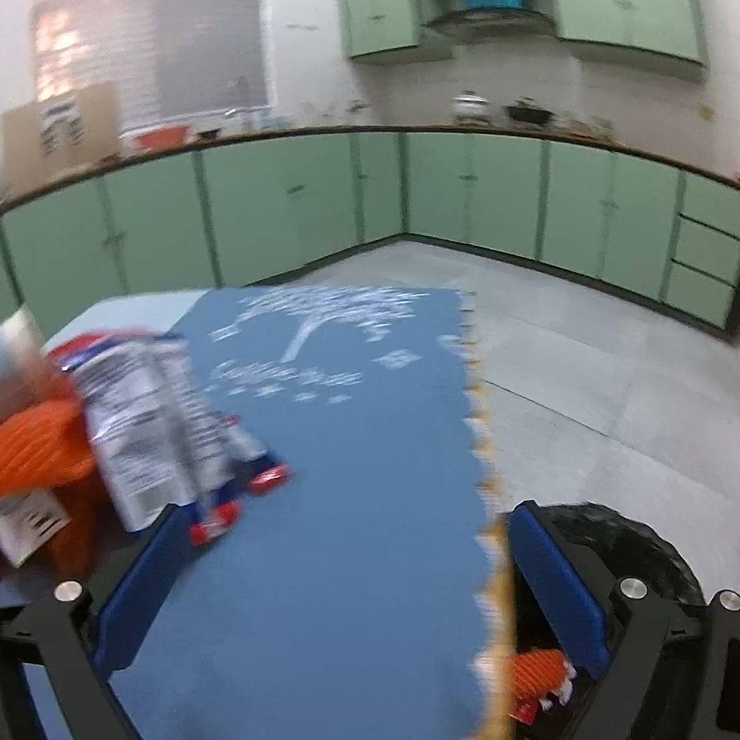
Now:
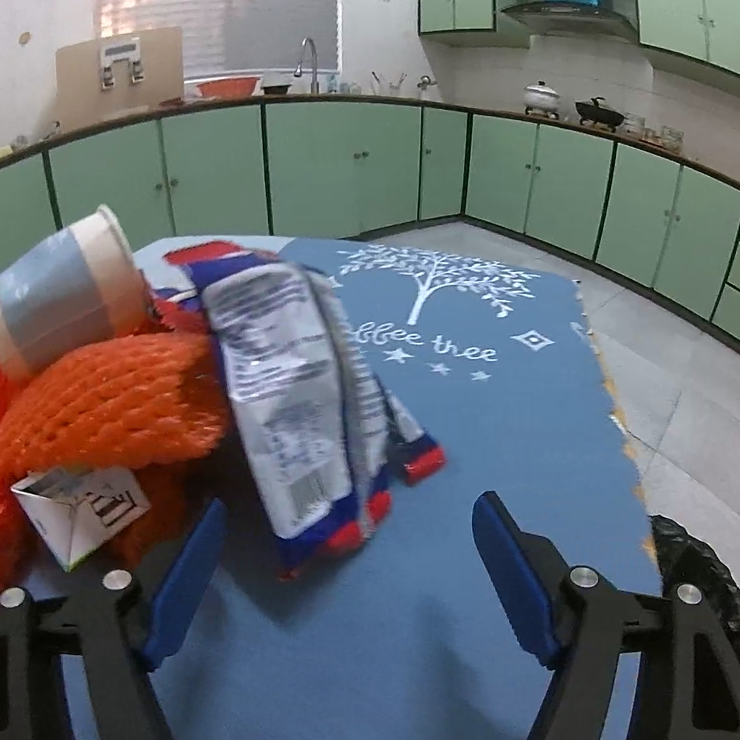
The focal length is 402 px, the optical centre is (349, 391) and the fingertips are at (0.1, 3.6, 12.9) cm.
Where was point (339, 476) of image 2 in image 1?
[180, 489]
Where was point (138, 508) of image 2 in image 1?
[62, 521]
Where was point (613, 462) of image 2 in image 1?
[458, 462]
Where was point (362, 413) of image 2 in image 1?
[196, 443]
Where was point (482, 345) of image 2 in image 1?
[350, 370]
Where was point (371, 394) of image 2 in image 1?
[202, 428]
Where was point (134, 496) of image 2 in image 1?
[58, 513]
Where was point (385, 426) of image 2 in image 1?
[219, 451]
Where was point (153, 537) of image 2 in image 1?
[72, 538]
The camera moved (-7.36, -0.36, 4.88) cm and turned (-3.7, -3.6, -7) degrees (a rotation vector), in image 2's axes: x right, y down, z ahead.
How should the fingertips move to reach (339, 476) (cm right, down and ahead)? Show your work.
Same point in image 1: (180, 489)
Lens distortion: too large to triangulate
Depth by eye ≈ 14.3 cm
Right of the camera = (x - centre x) * depth / focal length = (339 - 349) * 14.3 / 402 = -0.4 cm
Down from the camera = (y - centre y) * depth / focal length = (476 - 391) * 14.3 / 402 = 3.0 cm
Offset = (right, down, depth) - fingertips = (-0.4, 3.0, 14.3) - (0.1, 3.6, 12.9) = (-0.5, -0.6, 1.4) cm
Would closing now pinch that exact spot? maybe
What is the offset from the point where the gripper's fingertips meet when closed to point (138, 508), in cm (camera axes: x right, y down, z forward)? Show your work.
Same point in image 1: (62, 521)
Lens distortion: too large to triangulate
Depth by eye ≈ 13.6 cm
Right of the camera ≈ -8.2 cm
Down from the camera ≈ 4.6 cm
Offset = (right, down, depth) - fingertips = (-8.2, 4.6, 13.6) - (0.1, 3.6, 12.9) = (-8.3, 1.0, 0.7) cm
Would closing now pinch that exact spot? no
